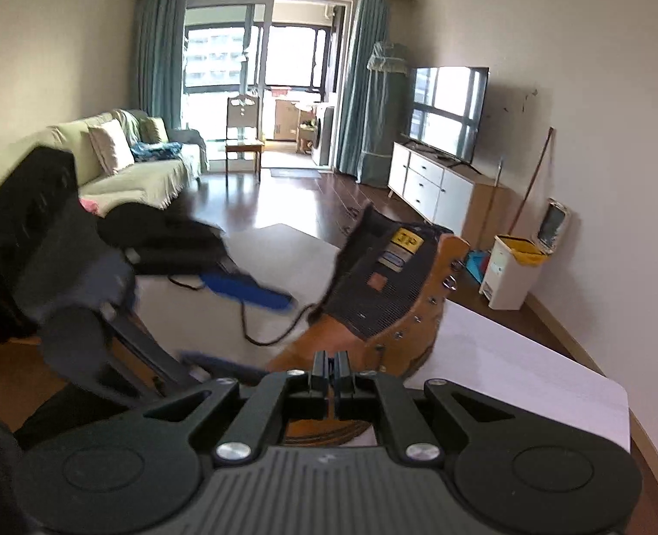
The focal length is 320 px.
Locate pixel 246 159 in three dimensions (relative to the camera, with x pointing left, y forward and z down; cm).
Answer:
(100.2, 369.2, -132.6)

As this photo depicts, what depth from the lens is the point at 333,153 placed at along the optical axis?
3866 mm

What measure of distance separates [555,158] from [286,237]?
1.724 meters

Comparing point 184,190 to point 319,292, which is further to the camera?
point 184,190

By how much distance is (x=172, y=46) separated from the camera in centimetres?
268.9

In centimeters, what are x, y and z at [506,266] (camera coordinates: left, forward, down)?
(-94.7, 154.1, -1.6)

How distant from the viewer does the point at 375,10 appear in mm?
2811

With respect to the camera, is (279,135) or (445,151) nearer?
(445,151)

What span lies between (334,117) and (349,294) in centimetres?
392.2

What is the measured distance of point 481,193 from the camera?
186.4cm

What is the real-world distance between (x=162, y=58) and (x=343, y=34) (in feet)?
7.237

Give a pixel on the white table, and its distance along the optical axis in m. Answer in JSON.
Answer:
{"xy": [521, 367], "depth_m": 0.392}

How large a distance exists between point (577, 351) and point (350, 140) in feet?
10.376

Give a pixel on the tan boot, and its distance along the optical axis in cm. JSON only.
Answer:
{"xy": [387, 311], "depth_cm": 29.2}

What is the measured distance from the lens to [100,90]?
2.218 meters

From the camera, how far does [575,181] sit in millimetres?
1334

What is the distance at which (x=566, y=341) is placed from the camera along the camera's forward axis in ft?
4.607

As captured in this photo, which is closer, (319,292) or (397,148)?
(319,292)

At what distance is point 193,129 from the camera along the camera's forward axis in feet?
10.172

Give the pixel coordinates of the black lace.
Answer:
[263, 344]
